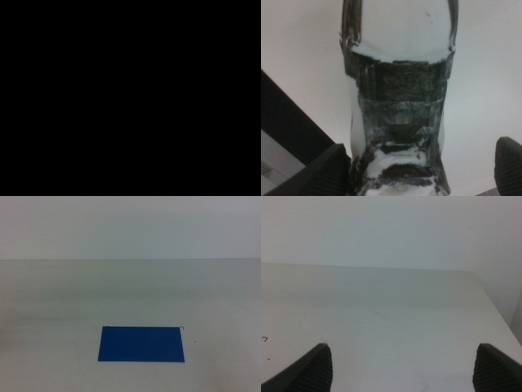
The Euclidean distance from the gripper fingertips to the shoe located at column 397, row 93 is 46 millimetres.
